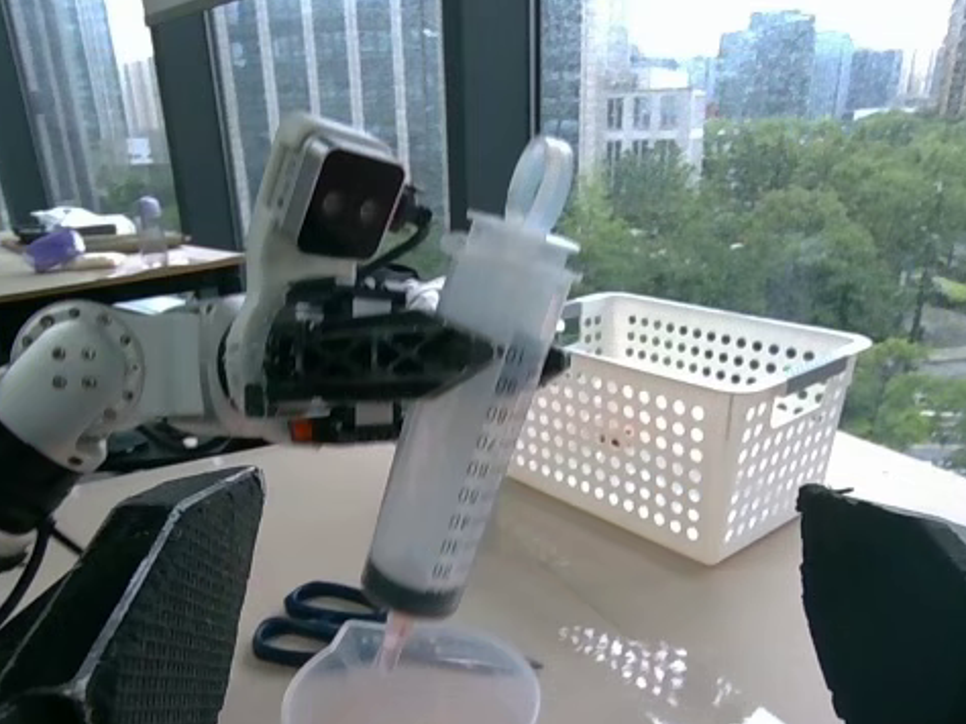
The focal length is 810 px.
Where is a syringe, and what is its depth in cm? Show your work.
Position in the image: (510, 278)
Opposite edges: (396, 610), (555, 140)
Span in pixels = sqrt((555 - 396)^2 + (610 - 140)^2) = 496 px
Physical span: about 17.5 cm
Depth = focal length * physical span / span in pixels = 810 * 17.5 / 496 = 28.6 cm
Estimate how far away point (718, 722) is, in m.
0.388
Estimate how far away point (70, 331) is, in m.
0.340
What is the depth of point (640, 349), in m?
0.670
